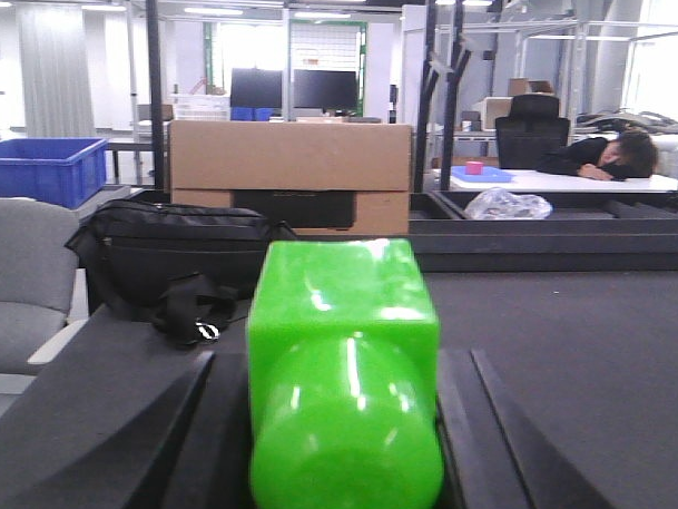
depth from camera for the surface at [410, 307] About 0.092 meters from the camera.
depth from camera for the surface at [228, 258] About 0.860 meters from the camera.
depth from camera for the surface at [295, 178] About 1.103 meters from the camera.
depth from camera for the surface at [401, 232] About 1.103 meters from the camera.
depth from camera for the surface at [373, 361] About 0.085 meters from the camera.
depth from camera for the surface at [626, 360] About 0.760 meters from the camera.
